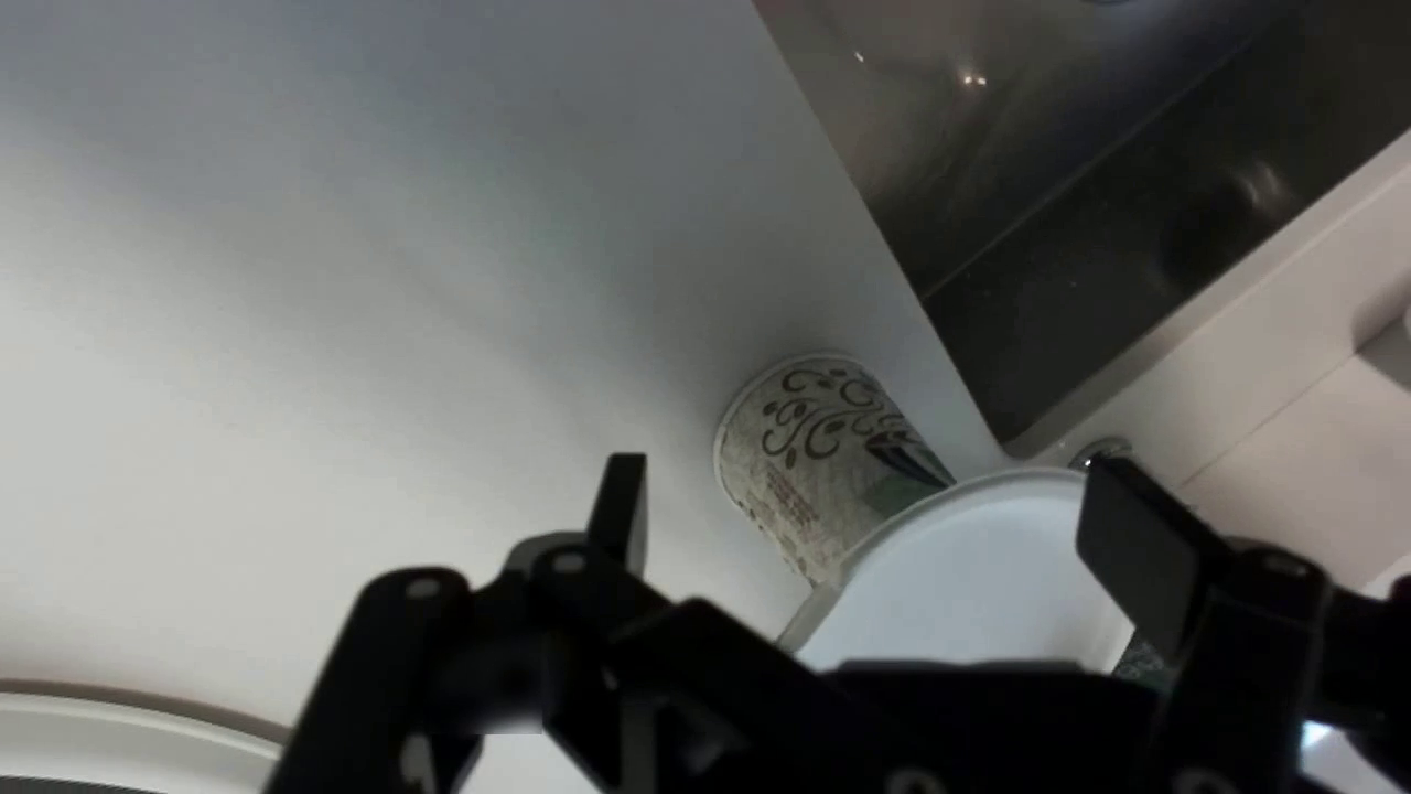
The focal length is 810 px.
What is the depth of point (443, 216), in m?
0.268
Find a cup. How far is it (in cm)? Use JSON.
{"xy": [825, 461], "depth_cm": 29.4}
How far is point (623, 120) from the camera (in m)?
0.271
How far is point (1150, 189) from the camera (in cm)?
59.6
